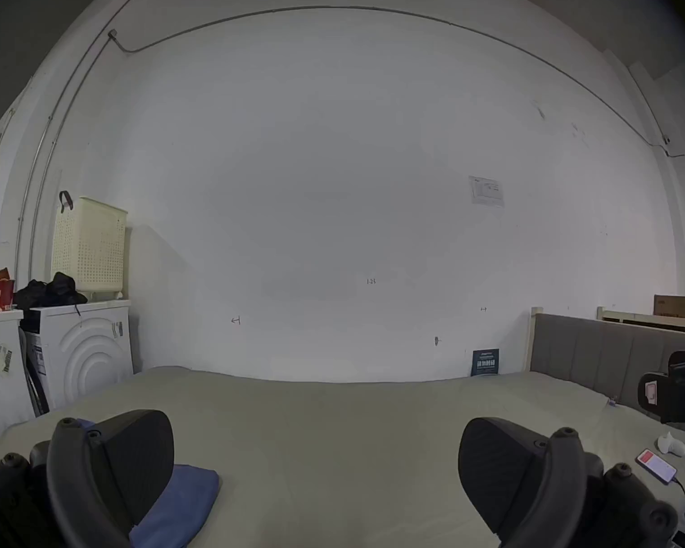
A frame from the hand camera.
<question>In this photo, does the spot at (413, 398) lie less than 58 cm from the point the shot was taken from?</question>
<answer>No.</answer>
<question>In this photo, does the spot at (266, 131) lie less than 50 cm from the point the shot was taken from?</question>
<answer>No.</answer>
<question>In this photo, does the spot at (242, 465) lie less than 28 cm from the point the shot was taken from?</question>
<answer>No.</answer>
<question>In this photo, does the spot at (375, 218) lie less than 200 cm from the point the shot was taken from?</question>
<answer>Yes.</answer>
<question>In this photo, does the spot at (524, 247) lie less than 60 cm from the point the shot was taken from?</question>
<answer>No.</answer>
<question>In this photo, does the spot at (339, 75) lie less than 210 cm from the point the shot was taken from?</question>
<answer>Yes.</answer>
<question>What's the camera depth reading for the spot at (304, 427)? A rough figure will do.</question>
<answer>About 56 cm.</answer>
